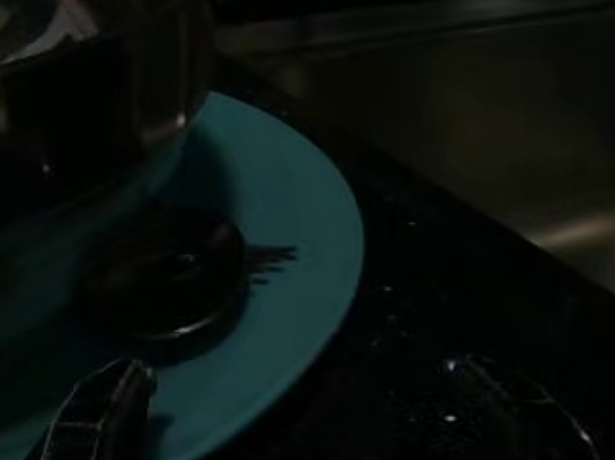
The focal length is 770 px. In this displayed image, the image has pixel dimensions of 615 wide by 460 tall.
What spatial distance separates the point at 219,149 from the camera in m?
0.22

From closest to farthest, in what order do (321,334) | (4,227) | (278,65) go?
(4,227) < (321,334) < (278,65)

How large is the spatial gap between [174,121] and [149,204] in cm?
1.7

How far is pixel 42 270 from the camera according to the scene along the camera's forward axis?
0.429 feet

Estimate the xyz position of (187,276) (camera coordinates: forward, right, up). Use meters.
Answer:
(0.142, -0.022, -0.009)

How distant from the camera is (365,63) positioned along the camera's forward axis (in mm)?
495

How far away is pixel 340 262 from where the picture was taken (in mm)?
167

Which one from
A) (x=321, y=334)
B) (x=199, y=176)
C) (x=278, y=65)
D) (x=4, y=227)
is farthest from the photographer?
(x=278, y=65)

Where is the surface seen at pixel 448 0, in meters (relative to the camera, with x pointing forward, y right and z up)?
(0.535, 0.093, 0.152)

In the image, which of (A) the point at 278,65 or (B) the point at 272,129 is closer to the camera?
(B) the point at 272,129

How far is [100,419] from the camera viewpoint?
0.283ft

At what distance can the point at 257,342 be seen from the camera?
5.72 inches

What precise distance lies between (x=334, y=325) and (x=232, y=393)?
26 mm

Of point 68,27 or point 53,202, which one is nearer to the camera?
point 53,202

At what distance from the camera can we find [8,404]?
4.16 inches

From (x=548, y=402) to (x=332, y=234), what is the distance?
0.09 meters

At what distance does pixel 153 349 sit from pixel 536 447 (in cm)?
6.9

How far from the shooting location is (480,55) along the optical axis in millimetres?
539

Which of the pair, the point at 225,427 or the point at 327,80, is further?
the point at 327,80

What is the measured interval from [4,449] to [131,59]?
0.213 ft

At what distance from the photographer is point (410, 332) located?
6.65 inches

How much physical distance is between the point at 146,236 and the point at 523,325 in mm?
88

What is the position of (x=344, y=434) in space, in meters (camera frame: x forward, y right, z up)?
(0.122, 0.006, -0.033)
